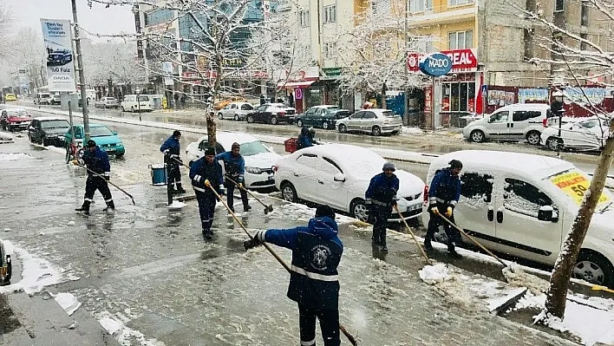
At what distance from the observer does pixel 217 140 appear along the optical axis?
15992 mm

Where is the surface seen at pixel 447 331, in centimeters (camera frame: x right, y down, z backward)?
(158, 178, -606)

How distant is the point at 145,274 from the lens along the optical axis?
26.3 feet

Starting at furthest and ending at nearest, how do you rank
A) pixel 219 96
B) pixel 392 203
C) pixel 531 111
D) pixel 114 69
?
pixel 114 69
pixel 531 111
pixel 219 96
pixel 392 203

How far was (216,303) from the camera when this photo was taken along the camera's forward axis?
6.86m

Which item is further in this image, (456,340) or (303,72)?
(303,72)

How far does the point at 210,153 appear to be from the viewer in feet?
32.6

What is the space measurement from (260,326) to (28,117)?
37.2 meters

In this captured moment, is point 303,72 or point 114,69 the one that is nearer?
point 303,72

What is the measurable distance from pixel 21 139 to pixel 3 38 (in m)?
8.49

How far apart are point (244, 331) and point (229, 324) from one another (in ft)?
0.90

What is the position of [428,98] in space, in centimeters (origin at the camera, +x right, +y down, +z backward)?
(864, -529, -3838)

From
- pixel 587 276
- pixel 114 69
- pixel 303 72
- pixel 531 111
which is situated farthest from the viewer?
pixel 114 69

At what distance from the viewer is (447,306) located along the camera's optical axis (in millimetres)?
6746

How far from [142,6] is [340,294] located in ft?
30.2

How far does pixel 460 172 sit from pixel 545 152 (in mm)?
13638

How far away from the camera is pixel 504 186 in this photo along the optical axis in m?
8.40

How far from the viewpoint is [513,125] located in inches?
930

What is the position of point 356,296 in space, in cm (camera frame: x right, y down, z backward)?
(66, 162, -711)

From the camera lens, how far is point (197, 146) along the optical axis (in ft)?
56.6

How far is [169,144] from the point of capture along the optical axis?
44.1 feet

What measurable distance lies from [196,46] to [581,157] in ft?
46.4

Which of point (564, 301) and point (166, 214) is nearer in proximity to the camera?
point (564, 301)
